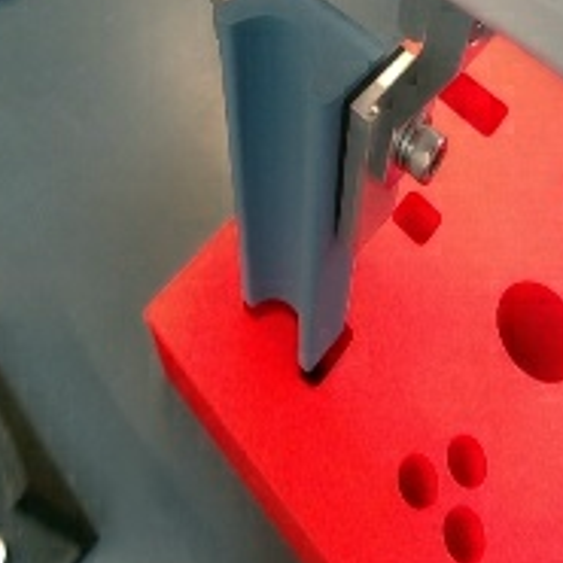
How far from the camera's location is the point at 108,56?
0.322m

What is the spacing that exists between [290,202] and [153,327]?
76 mm

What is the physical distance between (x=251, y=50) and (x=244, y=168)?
0.103 feet

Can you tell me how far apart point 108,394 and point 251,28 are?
0.163 metres

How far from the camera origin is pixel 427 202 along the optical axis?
222 millimetres

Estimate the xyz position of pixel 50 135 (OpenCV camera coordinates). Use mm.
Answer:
(-144, -69, 294)

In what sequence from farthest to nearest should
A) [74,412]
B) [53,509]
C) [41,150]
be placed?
[41,150]
[74,412]
[53,509]

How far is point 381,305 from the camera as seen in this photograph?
0.200 metres

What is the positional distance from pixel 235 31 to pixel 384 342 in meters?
0.113

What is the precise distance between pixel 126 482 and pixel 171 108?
0.176 meters

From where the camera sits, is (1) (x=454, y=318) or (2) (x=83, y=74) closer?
(1) (x=454, y=318)

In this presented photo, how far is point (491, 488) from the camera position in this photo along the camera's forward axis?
0.571 feet

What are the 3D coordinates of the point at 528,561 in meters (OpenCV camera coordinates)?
(0.085, 0.073, 0.165)

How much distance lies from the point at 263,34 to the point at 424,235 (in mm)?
132

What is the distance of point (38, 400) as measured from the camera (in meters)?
0.232

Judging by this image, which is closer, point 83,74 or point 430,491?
point 430,491

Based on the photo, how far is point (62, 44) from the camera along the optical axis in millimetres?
324

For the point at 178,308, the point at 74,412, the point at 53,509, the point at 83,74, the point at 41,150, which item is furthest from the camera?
the point at 83,74

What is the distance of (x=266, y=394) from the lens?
7.26 inches

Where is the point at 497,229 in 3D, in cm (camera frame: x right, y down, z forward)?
(10.0, -1.8, 21.7)

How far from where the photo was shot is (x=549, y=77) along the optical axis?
258 mm

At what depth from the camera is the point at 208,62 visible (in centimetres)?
32.3
